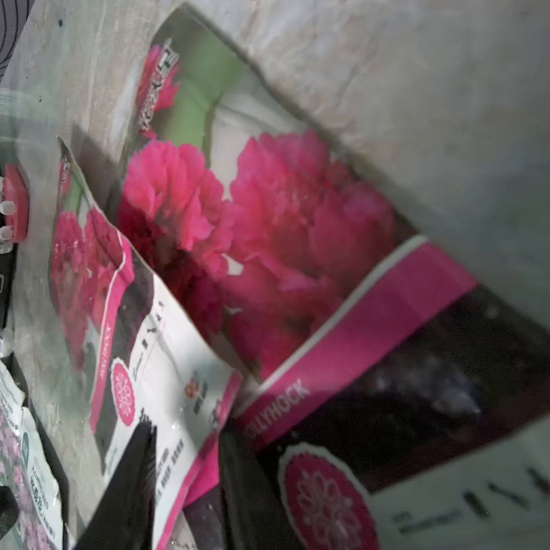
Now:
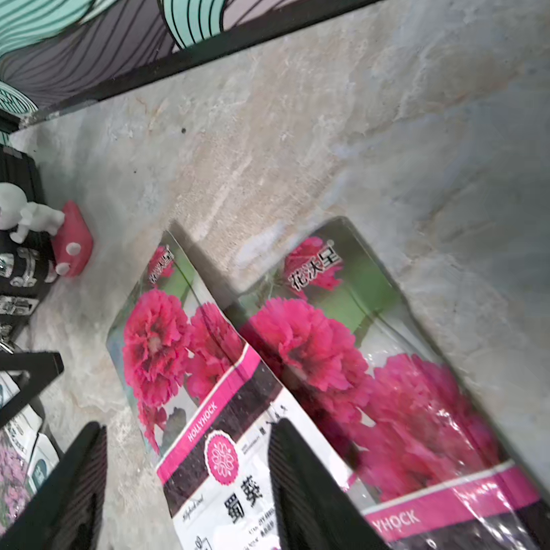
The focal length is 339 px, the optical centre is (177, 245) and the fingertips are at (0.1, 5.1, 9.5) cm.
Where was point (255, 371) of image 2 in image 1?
[134, 268]
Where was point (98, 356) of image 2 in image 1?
[46, 312]
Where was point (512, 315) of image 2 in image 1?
out of view
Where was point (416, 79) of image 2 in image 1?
out of view
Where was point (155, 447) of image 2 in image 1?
[85, 394]
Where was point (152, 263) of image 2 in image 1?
[59, 185]
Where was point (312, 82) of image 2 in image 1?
out of view
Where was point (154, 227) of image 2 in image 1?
[57, 148]
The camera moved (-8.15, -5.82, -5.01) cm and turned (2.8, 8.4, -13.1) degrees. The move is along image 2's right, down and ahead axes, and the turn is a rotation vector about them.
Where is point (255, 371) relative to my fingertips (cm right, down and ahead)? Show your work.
In image 1: (134, 268)
Lens distortion: small
Corrected for the turn = (134, 268) rotated by (-2.8, -8.4, 13.1) degrees = (76, 269)
Shift in x = 76 - 255 = -179 px
Pixels from centre = 76 - 177 = -101 px
Depth = (focal length · move right - pixels from centre · move ahead) / shift = (339 · (-8.15) - (-101) · (-5.01)) / (-179) = (-2762.85 - 506.01) / (-179) = -3268.86 / (-179) = 18.3 cm
Right of the camera ≈ 4.2 cm
Down from the camera ≈ 6.4 cm
Offset = (right, down, depth) - fingertips = (4.2, 6.4, 18.3) - (0.1, 5.1, 9.5) = (4.1, 1.3, 8.8) cm
If I closed now, would that point be between the fingertips? no
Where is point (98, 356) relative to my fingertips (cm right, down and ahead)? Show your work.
In image 1: (46, 312)
Lens distortion: small
Corrected for the turn = (46, 312) rotated by (-2.8, -8.4, 13.1) degrees = (-31, 295)
Shift in x = -31 - 98 = -129 px
Pixels from centre = -31 - 177 = -208 px
Depth = (focal length · move right - pixels from centre · move ahead) / shift = (339 · (-8.15) - (-208) · (-5.01)) / (-129) = (-2762.85 - 1042.08) / (-129) = -3804.93 / (-129) = 29.5 cm
Right of the camera ≈ -6.9 cm
Down from the camera ≈ 9.0 cm
Offset = (right, down, depth) - fingertips = (-6.9, 9.0, 29.5) - (0.1, 5.1, 9.5) = (-7.0, 3.9, 20.0) cm
If I closed now, would that point be between the fingertips? no
